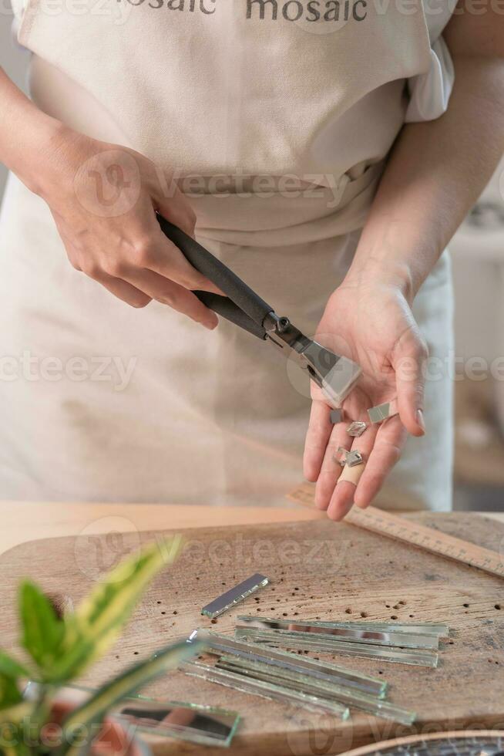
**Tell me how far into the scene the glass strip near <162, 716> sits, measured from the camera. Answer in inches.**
28.0 inches

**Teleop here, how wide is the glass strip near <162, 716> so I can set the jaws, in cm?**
2.0 centimetres

